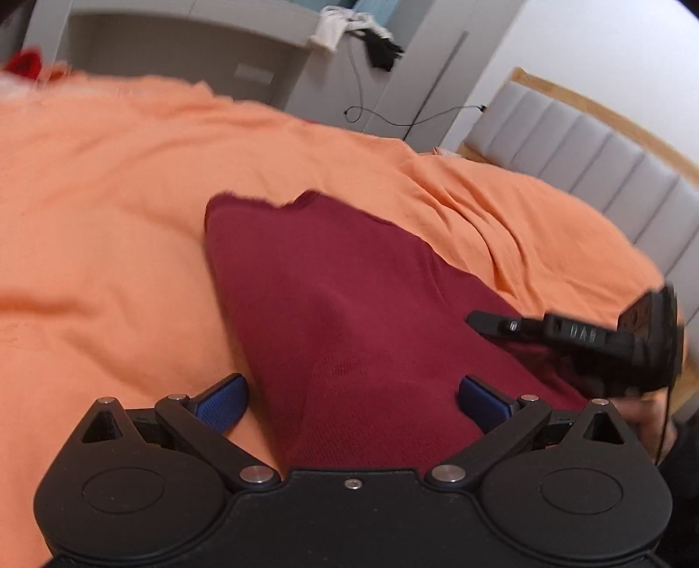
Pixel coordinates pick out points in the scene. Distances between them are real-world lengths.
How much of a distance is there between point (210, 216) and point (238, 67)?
6.769ft

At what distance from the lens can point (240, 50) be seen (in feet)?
4.79

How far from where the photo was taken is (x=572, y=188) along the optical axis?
0.97 m

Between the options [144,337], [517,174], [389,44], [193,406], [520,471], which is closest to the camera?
[520,471]

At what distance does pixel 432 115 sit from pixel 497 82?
1.583ft

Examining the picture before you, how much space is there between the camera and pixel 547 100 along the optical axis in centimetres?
104.0

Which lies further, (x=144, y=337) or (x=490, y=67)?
(x=490, y=67)

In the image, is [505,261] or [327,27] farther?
[327,27]

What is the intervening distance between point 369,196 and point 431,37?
172.0cm

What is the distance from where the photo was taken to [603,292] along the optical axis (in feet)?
1.54

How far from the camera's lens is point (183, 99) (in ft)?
1.23

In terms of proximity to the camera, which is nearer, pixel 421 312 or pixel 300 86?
pixel 421 312

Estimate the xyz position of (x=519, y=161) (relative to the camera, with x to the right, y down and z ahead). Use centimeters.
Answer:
(69.9, -61.2, 117.7)

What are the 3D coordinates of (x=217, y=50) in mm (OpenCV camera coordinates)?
(-847, -1545, 1404)

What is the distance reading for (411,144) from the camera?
184.0 centimetres

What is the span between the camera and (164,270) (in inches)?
6.54

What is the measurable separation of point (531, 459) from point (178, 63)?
2278 millimetres

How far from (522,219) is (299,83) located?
1.41 meters

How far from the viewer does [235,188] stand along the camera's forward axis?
26.1 centimetres

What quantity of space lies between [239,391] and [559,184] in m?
1.31

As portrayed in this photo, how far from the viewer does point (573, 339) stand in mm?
166

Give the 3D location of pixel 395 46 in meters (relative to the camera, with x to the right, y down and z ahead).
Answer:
(0.213, -1.405, 1.365)

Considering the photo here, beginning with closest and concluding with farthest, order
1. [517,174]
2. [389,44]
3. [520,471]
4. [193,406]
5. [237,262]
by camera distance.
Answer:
[520,471]
[193,406]
[237,262]
[517,174]
[389,44]
